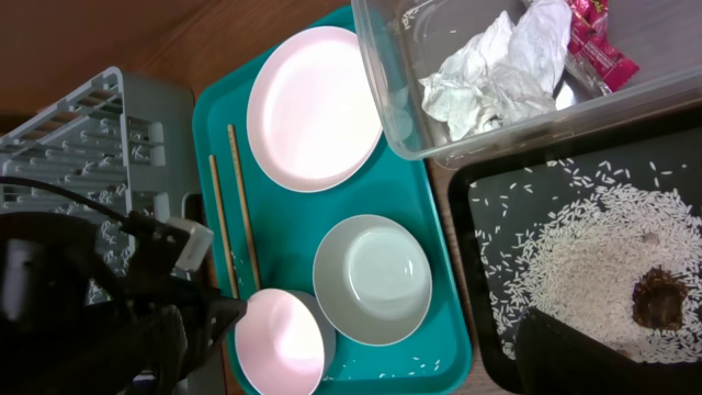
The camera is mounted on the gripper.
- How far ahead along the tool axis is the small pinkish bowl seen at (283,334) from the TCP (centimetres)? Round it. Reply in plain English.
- It's 24 centimetres.
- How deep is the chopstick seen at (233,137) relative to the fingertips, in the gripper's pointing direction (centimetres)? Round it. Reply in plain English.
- Close to 39 centimetres.
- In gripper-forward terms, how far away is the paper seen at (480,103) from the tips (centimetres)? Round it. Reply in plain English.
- 24 centimetres in the pointing direction.
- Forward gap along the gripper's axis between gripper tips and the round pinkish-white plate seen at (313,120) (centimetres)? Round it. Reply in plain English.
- 34 centimetres along the approach axis.
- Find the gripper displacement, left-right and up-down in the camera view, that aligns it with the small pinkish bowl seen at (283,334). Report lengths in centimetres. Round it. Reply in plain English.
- Move 8 centimetres left and 25 centimetres down to align with the small pinkish bowl seen at (283,334).
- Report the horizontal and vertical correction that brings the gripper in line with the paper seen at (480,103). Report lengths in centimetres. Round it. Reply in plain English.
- 11 centimetres right and 2 centimetres up should do it.
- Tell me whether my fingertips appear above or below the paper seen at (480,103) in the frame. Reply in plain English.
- The fingertips appear below the paper seen at (480,103) in the frame.
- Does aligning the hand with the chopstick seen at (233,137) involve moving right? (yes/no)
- no
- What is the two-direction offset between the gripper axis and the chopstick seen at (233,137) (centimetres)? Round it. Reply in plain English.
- In gripper coordinates, pointing the fingers straight at the chopstick seen at (233,137) calls for a shift of 16 centimetres left and 6 centimetres down.
